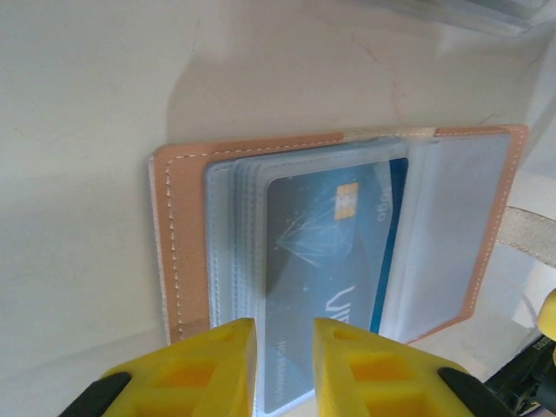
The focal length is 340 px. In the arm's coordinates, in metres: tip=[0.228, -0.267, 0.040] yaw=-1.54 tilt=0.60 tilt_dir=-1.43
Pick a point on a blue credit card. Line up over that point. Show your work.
Blue credit card: at (321, 278)
Spot straight below the gripper: (264, 314)
Offset right in the image ≈ 0.020 m
Offset up in the image ≈ 0.005 m
Image right, in the arm's axes = (cos(yaw), sin(yaw)) = (cos(-1.54), sin(-1.54)) = (0.031, -1.000)
Image up, in the arm's axes = (-sin(yaw), cos(yaw)) = (1.000, 0.031)
Move = offset right * image right + offset up * image up = 0.020 * (0.031, -1.000) + 0.005 * (1.000, 0.031) = (0.006, -0.020) m
New position = tip + move = (0.228, -0.267) + (0.006, -0.020) = (0.234, -0.287) m
Length of the move = sqrt(0.006^2 + (-0.020)^2) = 0.021 m
Lined up before the move (within 0.02 m)? 0.021 >= 0.02, so no
